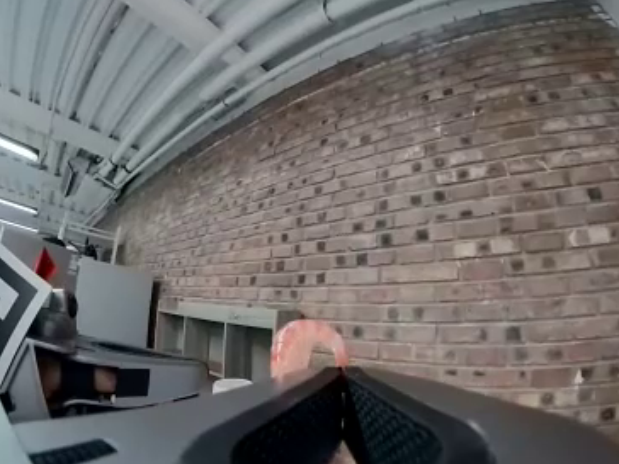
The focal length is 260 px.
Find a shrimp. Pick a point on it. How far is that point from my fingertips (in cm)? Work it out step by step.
Where the fingertips would meet: at (326, 362), depth ≈ 10.7 cm
Shrimp: at (291, 354), depth ≈ 11.8 cm
Ahead = object depth − fingertip depth = 11.8 − 10.7 = 1.1 cm
Right of the fingertips ≈ -1.8 cm
Down from the fingertips ≈ 0.2 cm
Distance = √(ahead² + right² + down²) = √(1.1² + (-1.8)² + 0.2²) = 2.1 cm
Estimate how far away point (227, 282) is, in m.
1.14
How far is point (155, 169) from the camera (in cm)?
203.9
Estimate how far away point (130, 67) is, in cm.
129.3
